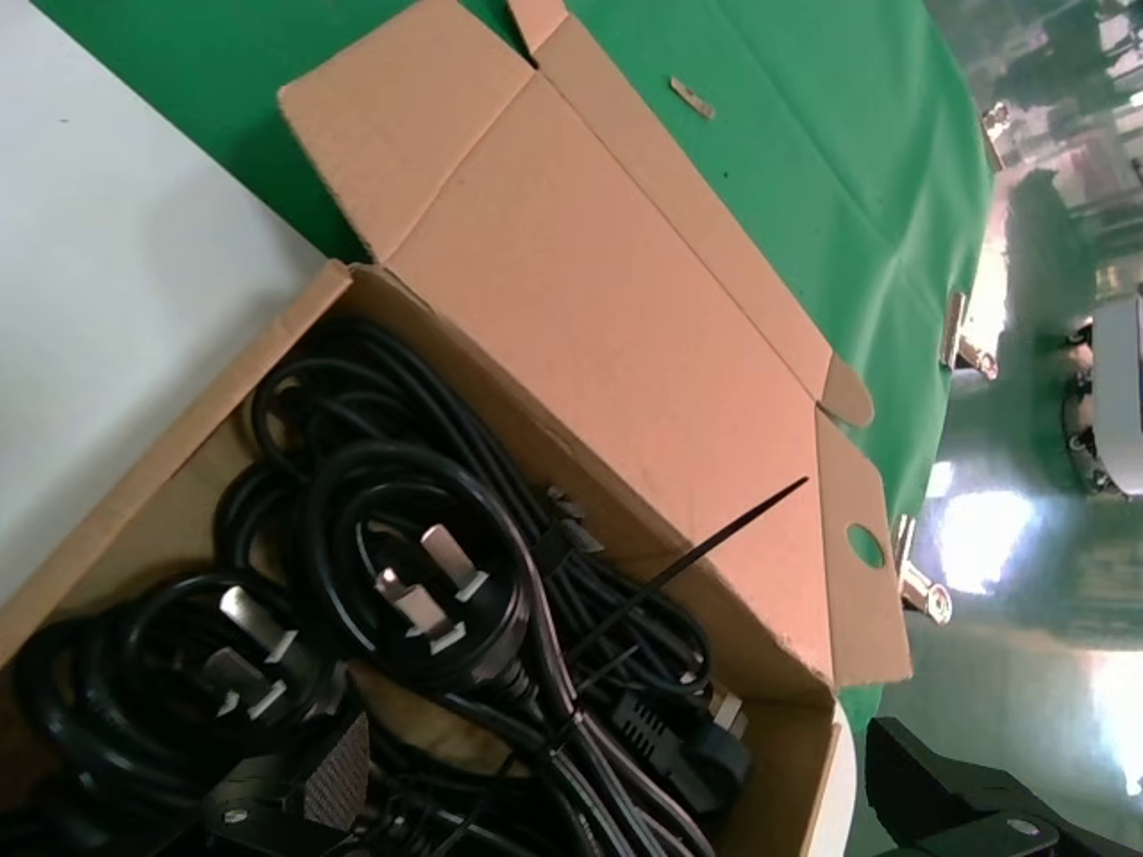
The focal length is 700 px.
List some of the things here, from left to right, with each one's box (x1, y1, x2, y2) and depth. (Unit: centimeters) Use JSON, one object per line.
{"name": "open brown cardboard box", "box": [0, 0, 909, 855], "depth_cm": 24.7}
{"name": "black power cord", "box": [0, 571, 343, 857], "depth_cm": 15.9}
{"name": "green table mat", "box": [36, 0, 991, 514], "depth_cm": 48.3}
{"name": "black power cord", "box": [216, 320, 805, 857], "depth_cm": 19.1}

